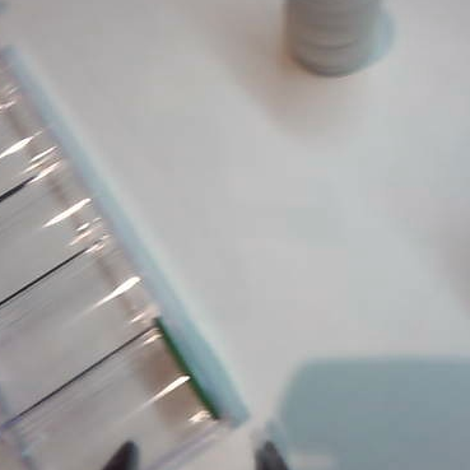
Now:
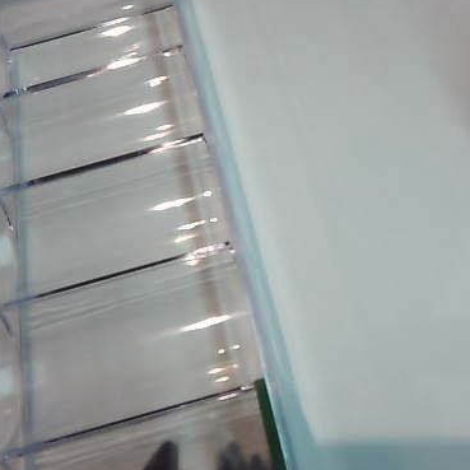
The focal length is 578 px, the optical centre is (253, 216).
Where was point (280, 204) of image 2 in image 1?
[138, 193]
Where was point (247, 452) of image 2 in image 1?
[165, 367]
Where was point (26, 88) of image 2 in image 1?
out of view
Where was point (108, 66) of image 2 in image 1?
out of view
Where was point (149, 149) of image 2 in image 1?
[25, 182]
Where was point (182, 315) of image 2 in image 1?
[91, 295]
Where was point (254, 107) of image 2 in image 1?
[95, 125]
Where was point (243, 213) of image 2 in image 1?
[113, 208]
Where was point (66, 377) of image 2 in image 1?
[21, 367]
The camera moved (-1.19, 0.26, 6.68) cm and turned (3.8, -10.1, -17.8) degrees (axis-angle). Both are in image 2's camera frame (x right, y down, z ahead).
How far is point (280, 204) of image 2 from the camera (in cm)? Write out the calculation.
Same point in image 1: (138, 193)
Lens distortion: small
Without the rotation = (138, 193) rotated by (-3.8, 10.1, 17.8) degrees = (246, 213)
Disparity in x = 246 - 280 = -34 px
Pixels from centre = 246 - 253 = -7 px
Depth = (focal length * move right - pixels from centre * move ahead) / disparity = (578 * (-1.19) - (-7) * 6.68) / (-34) = (-687.82 - (-46.76)) / (-34) = -641.06 / (-34) = 18.9 cm
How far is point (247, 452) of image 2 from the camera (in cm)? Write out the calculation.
Same point in image 1: (165, 367)
Lens distortion: small
Without the rotation = (165, 367) rotated by (-3.8, 10.1, 17.8) degrees = (218, 386)
Disparity in y = 386 - 452 = -66 px
Pixels from centre = 386 - 216 = 170 px
Depth = (focal length * move down - pixels from centre * move ahead) / disparity = (578 * 0.26 - 170 * 6.68) / (-66) = (150.28 - 1135.6) / (-66) = -985.32 / (-66) = 14.9 cm
